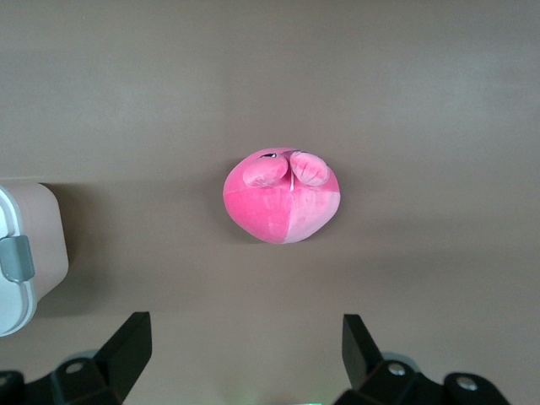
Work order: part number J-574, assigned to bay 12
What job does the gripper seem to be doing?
Possibly reaching for an object
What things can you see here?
A pink plush, a lidded container, black gripper fingers
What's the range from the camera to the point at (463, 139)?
about 584 millimeters
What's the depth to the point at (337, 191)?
about 508 millimeters
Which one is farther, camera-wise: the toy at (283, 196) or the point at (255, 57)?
the point at (255, 57)
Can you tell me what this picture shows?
A round pink plush toy sits on a plain grey surface between a robot gripper's black fingers, with part of a pale container with a clip-on lid at the left edge.
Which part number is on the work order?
The part number is J-574.
